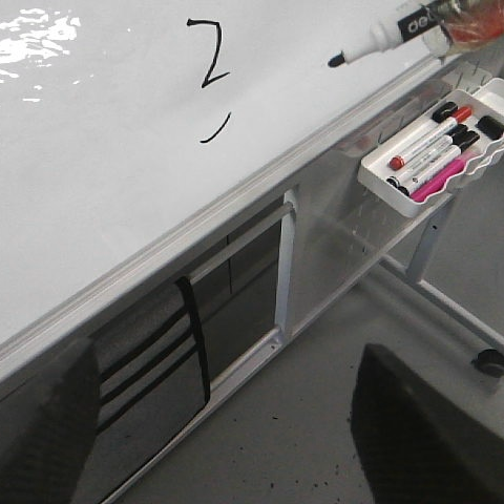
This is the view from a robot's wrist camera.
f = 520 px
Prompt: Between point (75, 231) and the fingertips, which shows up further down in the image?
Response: The fingertips

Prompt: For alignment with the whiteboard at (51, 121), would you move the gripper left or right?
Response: Left

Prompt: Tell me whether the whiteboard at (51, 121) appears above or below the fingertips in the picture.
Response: Above

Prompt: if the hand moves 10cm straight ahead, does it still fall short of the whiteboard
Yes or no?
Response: Yes

